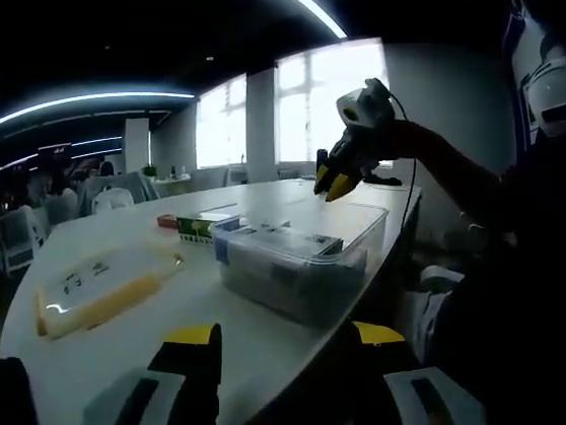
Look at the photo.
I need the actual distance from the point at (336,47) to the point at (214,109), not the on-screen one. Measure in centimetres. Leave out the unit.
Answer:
265.1
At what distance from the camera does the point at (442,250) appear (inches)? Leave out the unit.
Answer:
76.8
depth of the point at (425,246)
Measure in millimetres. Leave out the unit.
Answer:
2091
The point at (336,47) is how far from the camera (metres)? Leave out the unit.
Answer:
2.231
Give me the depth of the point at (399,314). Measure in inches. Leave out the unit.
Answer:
11.7
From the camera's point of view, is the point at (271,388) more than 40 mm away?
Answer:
yes
